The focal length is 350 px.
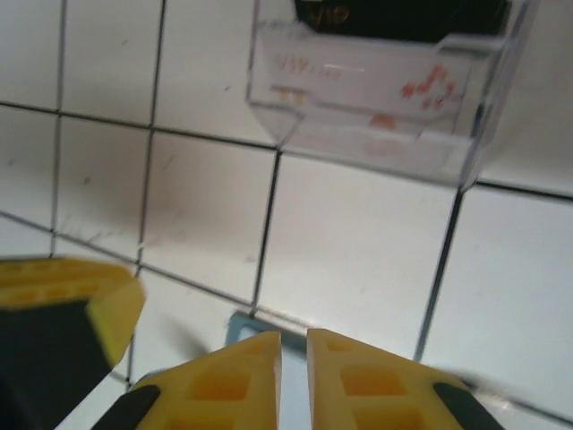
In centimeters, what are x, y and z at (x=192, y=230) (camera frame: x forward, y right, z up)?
(24.0, -6.3, -0.8)

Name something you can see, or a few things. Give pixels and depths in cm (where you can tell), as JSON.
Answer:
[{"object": "black card", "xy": [403, 13], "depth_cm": 14.7}, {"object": "clear box", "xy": [376, 98]}]

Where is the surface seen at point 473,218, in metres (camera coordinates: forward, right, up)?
(0.170, 0.090, 0.000)

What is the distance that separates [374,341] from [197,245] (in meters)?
0.13

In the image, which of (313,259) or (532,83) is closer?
(532,83)

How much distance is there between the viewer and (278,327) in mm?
220

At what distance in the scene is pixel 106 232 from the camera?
0.28 metres

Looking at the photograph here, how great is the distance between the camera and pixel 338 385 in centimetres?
6.3

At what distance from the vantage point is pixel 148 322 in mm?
266

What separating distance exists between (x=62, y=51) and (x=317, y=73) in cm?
23.5

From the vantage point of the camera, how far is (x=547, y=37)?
0.494 ft

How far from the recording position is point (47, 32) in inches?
10.99

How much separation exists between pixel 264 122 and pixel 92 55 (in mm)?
156

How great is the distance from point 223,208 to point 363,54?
0.418ft

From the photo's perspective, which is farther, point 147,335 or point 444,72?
point 147,335

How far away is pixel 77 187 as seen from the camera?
0.28 meters

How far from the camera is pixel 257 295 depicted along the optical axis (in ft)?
0.73
